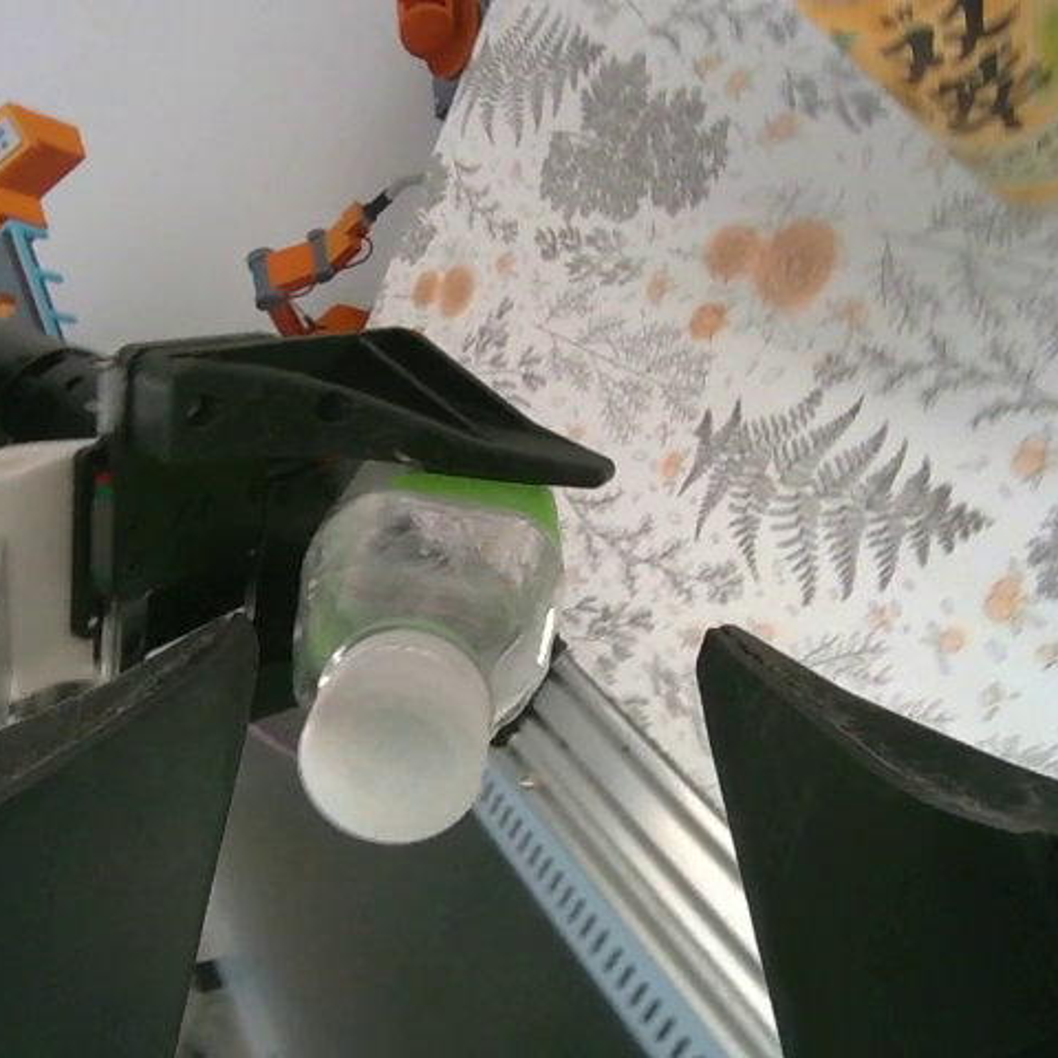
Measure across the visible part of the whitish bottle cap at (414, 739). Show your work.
Physical size ≈ 3.1 cm
Opposite edges: (308, 720), (486, 752)
Apparent size = sqrt((486 - 308)^2 + (752 - 720)^2) = 181 px
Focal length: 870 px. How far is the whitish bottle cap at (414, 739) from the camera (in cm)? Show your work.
Depth = focal length * physical size / apparent size = 870 * 3.1 / 181 = 14.9 cm
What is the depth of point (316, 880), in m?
0.72
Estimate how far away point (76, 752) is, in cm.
8.7
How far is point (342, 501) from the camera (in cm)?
20.2
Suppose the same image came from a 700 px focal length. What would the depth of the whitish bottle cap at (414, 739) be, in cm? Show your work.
Depth = focal length * physical size / apparent size = 700 * 3.1 / 181 = 12.0 cm
